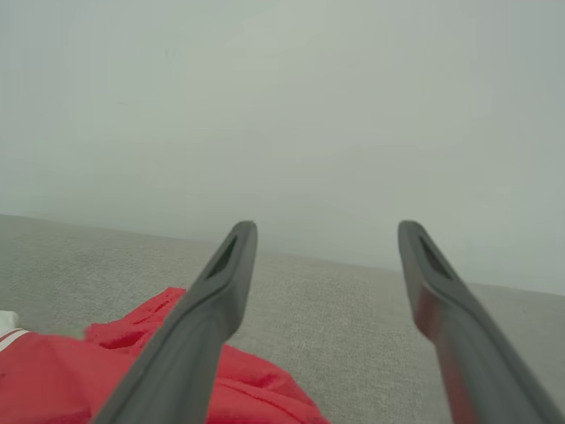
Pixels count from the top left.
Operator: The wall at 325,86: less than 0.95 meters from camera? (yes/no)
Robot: yes
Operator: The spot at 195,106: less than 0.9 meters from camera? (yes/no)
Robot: yes
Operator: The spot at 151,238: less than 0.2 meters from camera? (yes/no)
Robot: no
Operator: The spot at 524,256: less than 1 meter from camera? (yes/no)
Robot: yes
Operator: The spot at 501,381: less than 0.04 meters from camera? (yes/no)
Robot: no
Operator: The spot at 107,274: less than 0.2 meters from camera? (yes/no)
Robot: no
